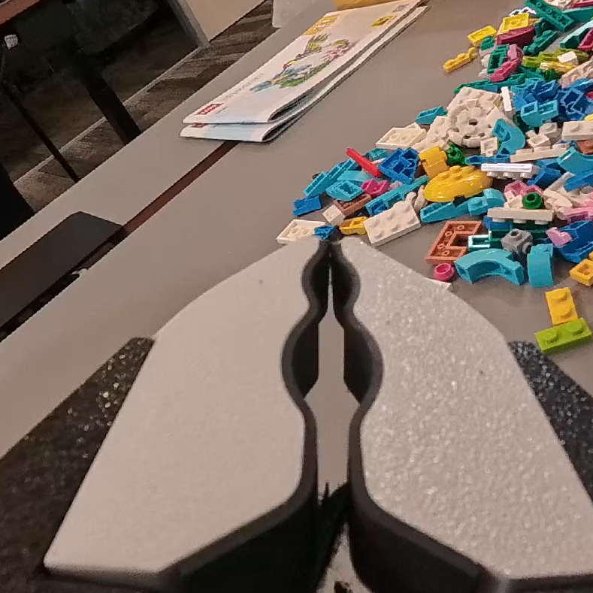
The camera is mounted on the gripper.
more distant of pixel (397,183) / pixel (183,557): pixel (397,183)
pixel (168,483) distance to camera: 7.4 centimeters
depth of pixel (195,290): 32.4 centimeters
Euclidean distance pixel (551,263) to pixel (183,557): 18.1 centimeters
distance from pixel (397,183) to pixel (281,230): 7.0 centimeters
